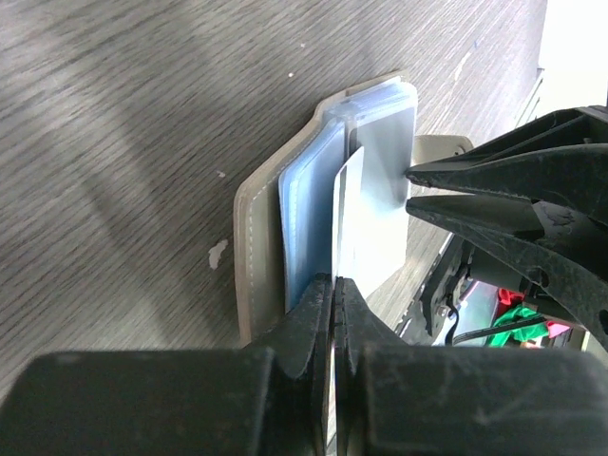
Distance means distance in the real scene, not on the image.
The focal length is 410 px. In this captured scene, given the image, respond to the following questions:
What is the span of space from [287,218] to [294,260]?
0.014 metres

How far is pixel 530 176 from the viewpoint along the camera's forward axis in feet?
0.445

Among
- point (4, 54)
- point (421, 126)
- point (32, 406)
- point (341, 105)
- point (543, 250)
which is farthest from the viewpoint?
point (421, 126)

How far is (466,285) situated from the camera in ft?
1.524

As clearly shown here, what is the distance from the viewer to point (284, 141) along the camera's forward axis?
0.153 m

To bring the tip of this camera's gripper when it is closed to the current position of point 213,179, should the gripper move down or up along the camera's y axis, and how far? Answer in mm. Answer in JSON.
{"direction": "up", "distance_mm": 34}

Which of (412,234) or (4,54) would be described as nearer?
(4,54)

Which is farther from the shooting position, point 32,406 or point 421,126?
point 421,126

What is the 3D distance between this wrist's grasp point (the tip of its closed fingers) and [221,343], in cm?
4.8

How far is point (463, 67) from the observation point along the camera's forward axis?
0.284 metres

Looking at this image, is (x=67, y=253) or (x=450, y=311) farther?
(x=450, y=311)

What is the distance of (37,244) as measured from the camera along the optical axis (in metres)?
0.096

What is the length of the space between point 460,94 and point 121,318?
269 millimetres

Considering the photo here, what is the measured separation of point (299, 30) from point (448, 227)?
0.331ft

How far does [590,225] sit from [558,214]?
1.4 cm

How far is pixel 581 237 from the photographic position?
5.39 inches

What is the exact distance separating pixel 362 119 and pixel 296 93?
0.027 m

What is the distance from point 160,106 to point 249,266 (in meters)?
0.049

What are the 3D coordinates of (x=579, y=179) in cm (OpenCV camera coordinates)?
(8.2, -1.5, 11.5)

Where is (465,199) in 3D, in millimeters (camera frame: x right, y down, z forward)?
(76, -14, 187)

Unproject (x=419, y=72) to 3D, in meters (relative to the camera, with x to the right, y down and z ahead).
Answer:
(0.066, -0.088, 0.228)

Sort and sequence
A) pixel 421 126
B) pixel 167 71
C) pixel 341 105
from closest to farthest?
pixel 167 71 < pixel 341 105 < pixel 421 126

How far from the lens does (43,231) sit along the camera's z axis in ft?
0.315

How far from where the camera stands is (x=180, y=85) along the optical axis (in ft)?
0.371

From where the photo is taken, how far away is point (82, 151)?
0.098m

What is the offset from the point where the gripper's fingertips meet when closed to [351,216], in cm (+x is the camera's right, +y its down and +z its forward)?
(0.9, -2.4, 1.5)

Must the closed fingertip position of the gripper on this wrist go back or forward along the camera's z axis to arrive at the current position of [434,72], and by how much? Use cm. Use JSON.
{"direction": "forward", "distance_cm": 9.7}
